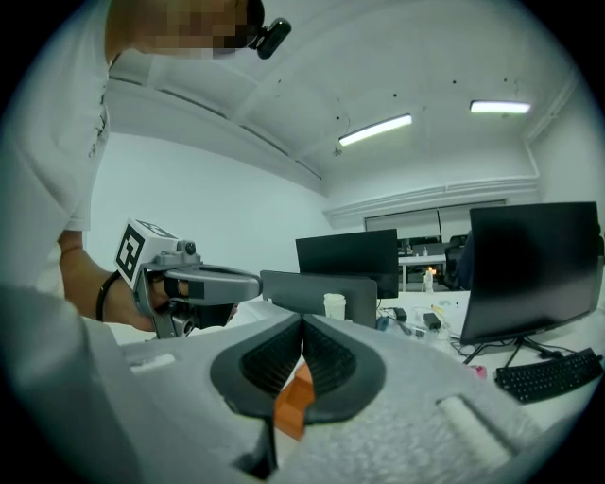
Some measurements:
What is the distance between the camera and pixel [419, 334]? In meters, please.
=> around 0.41 meters
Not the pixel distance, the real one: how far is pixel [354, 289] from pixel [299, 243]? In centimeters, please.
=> around 48 centimeters
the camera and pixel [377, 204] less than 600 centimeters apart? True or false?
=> true
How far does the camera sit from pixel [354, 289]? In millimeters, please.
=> around 595 millimeters
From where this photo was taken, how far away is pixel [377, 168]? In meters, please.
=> around 2.96 meters
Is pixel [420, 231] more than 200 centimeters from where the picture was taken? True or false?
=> true
